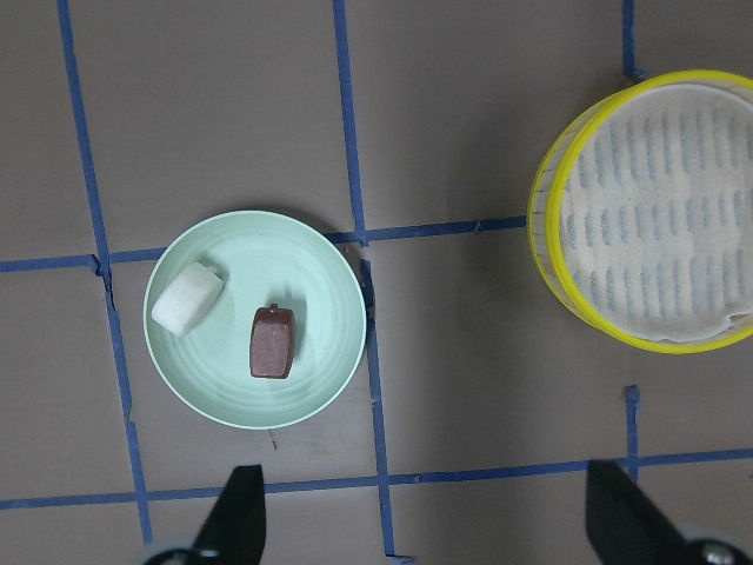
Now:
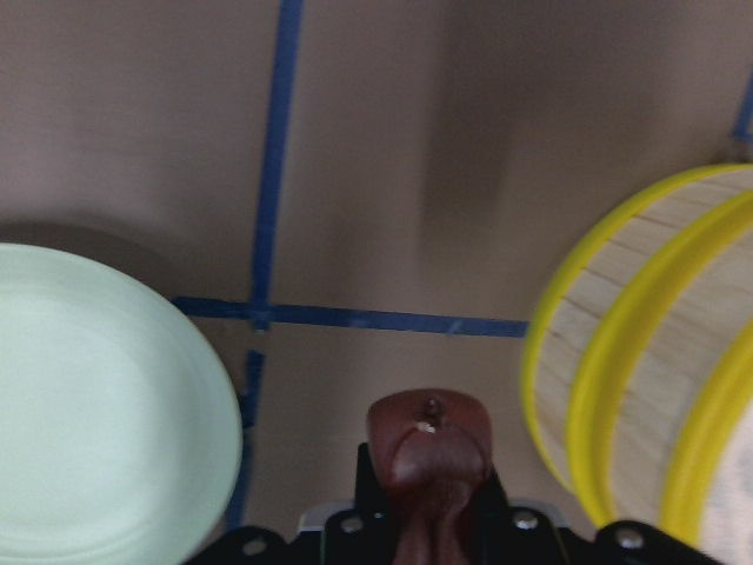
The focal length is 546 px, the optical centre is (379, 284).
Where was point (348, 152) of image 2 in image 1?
[393, 137]
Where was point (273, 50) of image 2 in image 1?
[344, 95]
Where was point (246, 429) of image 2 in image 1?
[367, 308]
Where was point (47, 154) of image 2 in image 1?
[248, 171]
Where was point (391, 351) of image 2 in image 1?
[442, 248]
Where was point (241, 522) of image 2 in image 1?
[374, 371]
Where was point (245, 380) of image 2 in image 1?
[362, 278]
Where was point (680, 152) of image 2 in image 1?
[594, 90]
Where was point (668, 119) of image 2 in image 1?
[579, 73]
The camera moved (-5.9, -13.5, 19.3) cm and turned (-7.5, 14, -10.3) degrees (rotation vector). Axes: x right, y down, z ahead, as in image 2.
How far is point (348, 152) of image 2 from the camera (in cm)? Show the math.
In image 1: (393, 137)
Lens distortion: small
Corrected for the turn = (393, 137) rotated by (7.5, -14, 10.3) degrees = (291, 46)
Shift in y = 46 − 152 = -106 px
Pixels from centre = 46 − 284 = -238 px
Depth = (focal length × move down − pixels from centre × move ahead) ÷ shift = (546 × (-13.5) − (-238) × 19.3) ÷ (-106) = (-7371 − (-4593.4)) ÷ (-106) = -2777.6 ÷ (-106) = 26.2 cm
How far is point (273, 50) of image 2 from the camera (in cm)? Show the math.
In image 1: (344, 95)
Lens distortion: small
Corrected for the turn = (344, 95) rotated by (7.5, -14, 10.3) degrees = (245, -15)
Shift in y = -15 − 50 = -65 px
Pixels from centre = -15 − 284 = -299 px
Depth = (focal length × move down − pixels from centre × move ahead) ÷ shift = (546 × (-13.5) − (-299) × 19.3) ÷ (-65) = (-7371 − (-5770.7)) ÷ (-65) = -1600.3 ÷ (-65) = 24.6 cm
